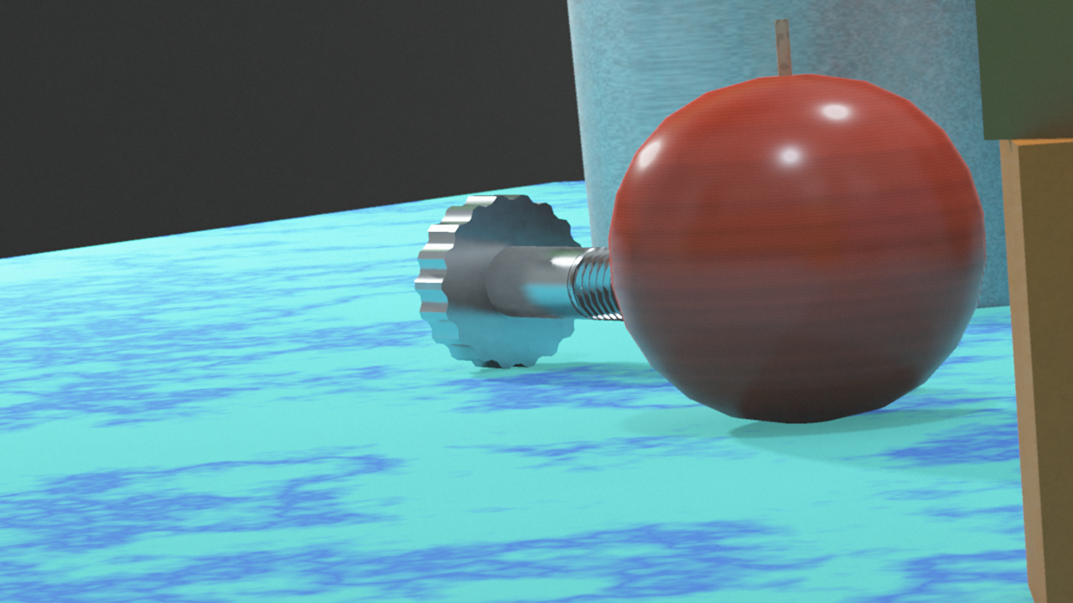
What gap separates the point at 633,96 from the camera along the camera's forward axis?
3.086ft

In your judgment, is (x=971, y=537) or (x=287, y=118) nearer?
(x=971, y=537)

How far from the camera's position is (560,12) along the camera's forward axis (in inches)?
146.23

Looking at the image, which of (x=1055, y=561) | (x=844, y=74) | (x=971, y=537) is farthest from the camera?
(x=844, y=74)

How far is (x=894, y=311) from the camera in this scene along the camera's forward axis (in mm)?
659

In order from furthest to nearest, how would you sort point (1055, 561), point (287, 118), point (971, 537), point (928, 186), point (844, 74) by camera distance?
point (287, 118) > point (844, 74) > point (928, 186) > point (971, 537) > point (1055, 561)

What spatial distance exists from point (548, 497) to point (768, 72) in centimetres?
32.3

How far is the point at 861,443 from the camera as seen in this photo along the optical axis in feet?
2.127

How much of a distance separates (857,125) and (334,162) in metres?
3.153

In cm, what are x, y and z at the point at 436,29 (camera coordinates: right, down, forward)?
(-9.8, -26.7, 375.7)

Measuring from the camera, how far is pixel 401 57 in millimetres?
3771

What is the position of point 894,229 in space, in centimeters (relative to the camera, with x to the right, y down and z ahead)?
(6.1, -1.2, 65.7)

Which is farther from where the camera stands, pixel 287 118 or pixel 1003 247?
pixel 287 118

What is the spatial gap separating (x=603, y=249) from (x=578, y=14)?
0.564 feet

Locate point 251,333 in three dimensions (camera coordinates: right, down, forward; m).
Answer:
(-0.074, 0.008, 0.996)

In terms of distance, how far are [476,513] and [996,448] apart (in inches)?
3.64

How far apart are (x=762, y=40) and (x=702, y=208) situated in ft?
0.843

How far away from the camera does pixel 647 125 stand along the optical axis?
3.076 ft

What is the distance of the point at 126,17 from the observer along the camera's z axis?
3862mm

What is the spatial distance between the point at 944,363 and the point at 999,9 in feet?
1.103

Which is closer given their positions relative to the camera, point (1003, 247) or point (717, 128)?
point (717, 128)

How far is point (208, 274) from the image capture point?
127.4 centimetres

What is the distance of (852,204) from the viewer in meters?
0.655
